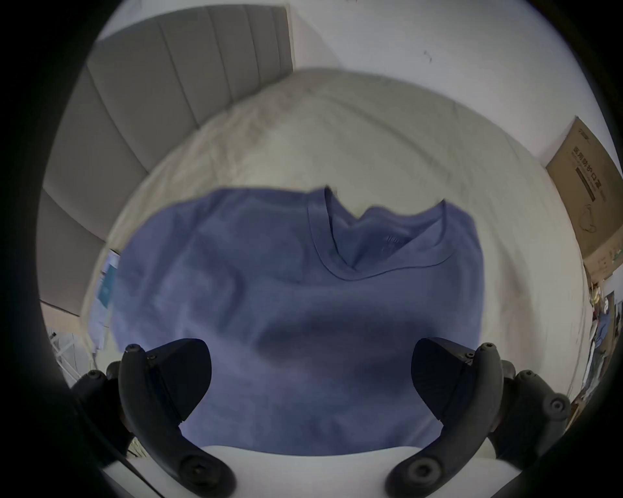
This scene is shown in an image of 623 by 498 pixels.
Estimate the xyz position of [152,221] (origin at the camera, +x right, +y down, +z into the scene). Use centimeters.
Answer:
(-22.1, -3.9, 19.2)

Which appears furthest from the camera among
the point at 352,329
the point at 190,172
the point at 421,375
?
the point at 190,172

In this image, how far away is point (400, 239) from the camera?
168mm

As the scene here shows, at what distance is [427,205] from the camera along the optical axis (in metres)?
0.189

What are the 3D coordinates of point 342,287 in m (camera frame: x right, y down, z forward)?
(0.026, 0.032, 0.150)

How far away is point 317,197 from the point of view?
189 mm

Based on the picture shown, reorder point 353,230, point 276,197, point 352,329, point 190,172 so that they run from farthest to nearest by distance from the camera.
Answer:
point 190,172 → point 276,197 → point 353,230 → point 352,329

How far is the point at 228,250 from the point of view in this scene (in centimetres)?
17.4

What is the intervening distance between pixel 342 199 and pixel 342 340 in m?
0.141

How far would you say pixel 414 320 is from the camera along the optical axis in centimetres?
13.6

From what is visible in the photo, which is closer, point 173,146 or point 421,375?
point 421,375

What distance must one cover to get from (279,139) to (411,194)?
0.203 metres

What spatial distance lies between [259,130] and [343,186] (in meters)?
0.190

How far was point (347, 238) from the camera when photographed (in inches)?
6.72

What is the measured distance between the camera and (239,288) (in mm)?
155

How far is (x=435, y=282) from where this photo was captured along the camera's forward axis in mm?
150

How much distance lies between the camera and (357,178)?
0.206 meters

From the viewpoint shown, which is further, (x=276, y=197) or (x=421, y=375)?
(x=276, y=197)

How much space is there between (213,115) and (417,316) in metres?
0.538

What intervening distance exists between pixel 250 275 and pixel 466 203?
0.944 ft

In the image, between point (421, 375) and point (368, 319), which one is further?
point (368, 319)

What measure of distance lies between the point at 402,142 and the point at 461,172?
11.3 cm

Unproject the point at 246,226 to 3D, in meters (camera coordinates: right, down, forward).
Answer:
(-0.067, -0.024, 0.182)
